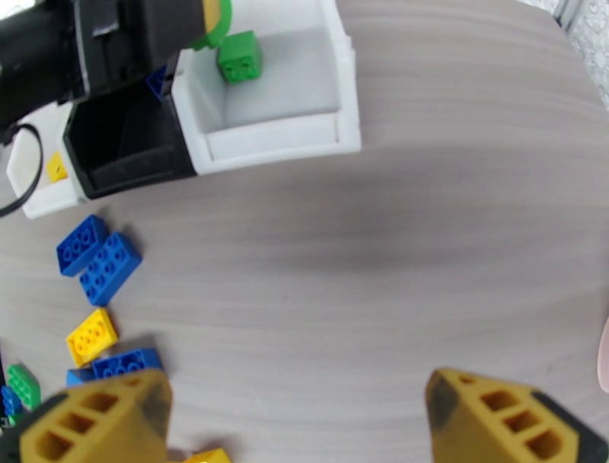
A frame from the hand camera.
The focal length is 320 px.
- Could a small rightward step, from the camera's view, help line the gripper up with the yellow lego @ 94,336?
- No
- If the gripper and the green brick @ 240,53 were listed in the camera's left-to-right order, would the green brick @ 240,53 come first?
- Yes
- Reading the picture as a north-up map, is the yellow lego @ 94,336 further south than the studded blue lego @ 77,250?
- Yes
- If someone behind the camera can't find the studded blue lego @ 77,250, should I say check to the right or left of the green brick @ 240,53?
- Left
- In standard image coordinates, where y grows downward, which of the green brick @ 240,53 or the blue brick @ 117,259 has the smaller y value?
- The green brick
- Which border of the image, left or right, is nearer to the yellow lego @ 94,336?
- Left
